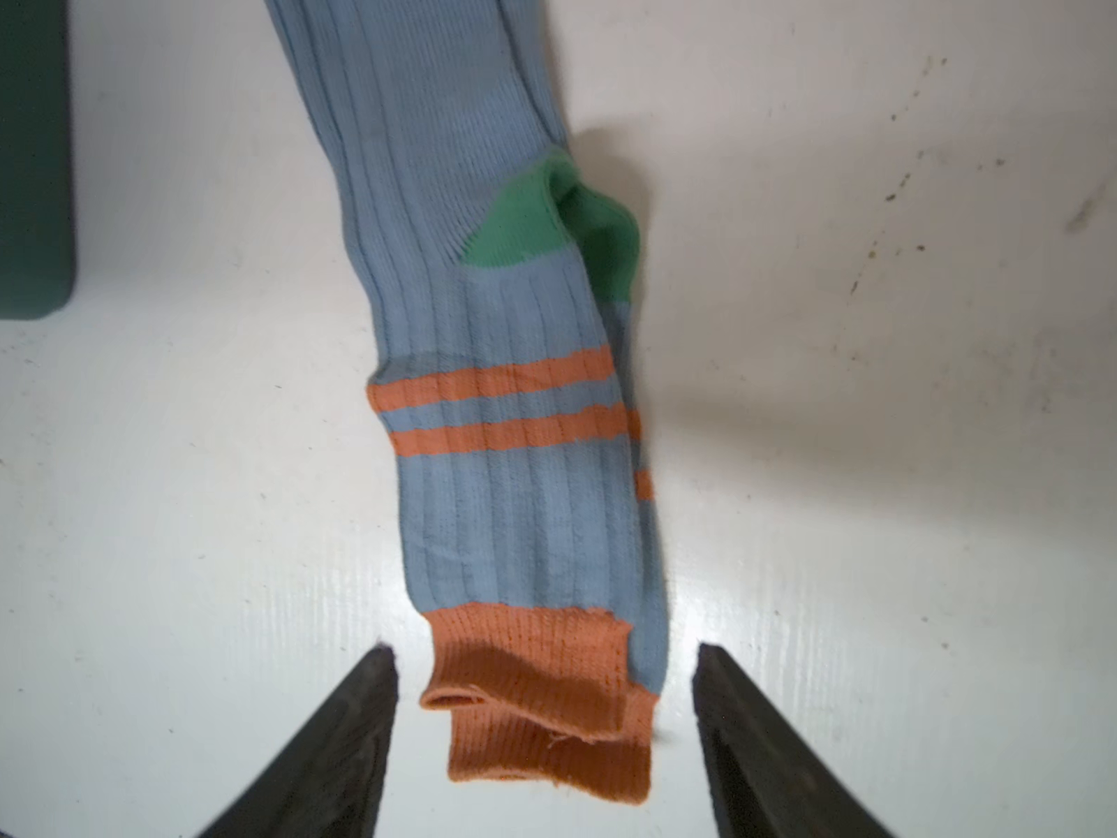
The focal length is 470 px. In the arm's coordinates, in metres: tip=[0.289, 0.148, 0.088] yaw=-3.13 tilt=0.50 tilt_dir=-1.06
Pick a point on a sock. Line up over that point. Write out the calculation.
Sock: at (497, 399)
Going straight down, the gripper lands at: (589, 554)
Error right in the image ≈ -0.033 m
Error up in the image ≈ 0.050 m
Image right, in the arm's axes = (cos(yaw), sin(yaw)) = (cos(-3.13), sin(-3.13)) = (-1.000, -0.012)
Image up, in the arm's axes = (-sin(yaw), cos(yaw)) = (0.012, -1.000)
Move = error right · image right + error up · image up = -0.033 · (-1.000, -0.012) + 0.050 · (0.012, -1.000) = (0.034, -0.050) m
Goal = tip + move = (0.289, 0.148) + (0.034, -0.050) = (0.323, 0.098) m
Length of the move = √(0.034² + (-0.050)²) = 0.060 m
Lined up to begin with (within 0.02 m)? 0.060 ≥ 0.02, so no
